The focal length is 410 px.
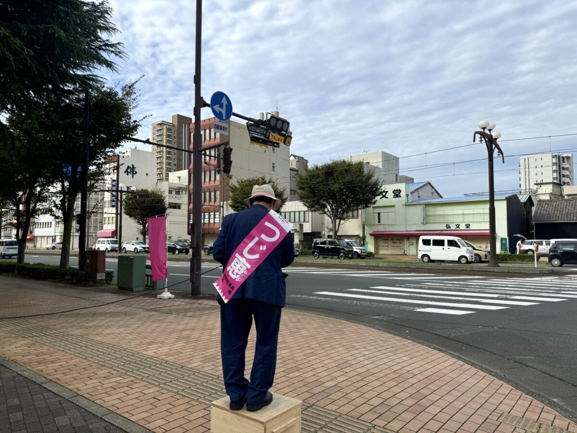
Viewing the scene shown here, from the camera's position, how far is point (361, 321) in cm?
846

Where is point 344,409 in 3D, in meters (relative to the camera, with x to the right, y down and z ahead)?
(0.48, 1.66, 3.52)

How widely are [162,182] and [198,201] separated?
6523cm

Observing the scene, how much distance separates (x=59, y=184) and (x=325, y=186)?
25434 mm

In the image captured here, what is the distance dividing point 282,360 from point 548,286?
45.5 ft

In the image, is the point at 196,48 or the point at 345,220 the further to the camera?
the point at 345,220

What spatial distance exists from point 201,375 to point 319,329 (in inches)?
124

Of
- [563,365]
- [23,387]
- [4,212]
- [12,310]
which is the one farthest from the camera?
[4,212]

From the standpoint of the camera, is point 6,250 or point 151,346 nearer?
point 151,346

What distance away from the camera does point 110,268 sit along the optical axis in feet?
83.8

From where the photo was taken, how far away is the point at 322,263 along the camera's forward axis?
28.2m

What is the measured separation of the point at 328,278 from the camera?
1766 cm

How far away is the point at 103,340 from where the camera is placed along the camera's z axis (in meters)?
6.00

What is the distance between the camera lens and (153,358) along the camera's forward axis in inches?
198

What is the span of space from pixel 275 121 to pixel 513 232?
34.0m

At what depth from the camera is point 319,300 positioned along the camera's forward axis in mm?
11578

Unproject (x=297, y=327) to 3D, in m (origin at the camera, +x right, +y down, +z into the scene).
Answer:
(0.17, 1.96, 7.24)

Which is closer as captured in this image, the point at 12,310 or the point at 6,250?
the point at 12,310

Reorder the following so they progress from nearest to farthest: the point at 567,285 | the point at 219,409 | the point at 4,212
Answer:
the point at 219,409 < the point at 567,285 < the point at 4,212

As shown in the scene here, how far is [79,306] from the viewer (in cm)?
938

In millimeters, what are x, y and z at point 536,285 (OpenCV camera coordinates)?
(9353, 2599, 15406)

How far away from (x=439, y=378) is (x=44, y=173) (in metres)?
16.1

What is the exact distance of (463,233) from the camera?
39.9 metres
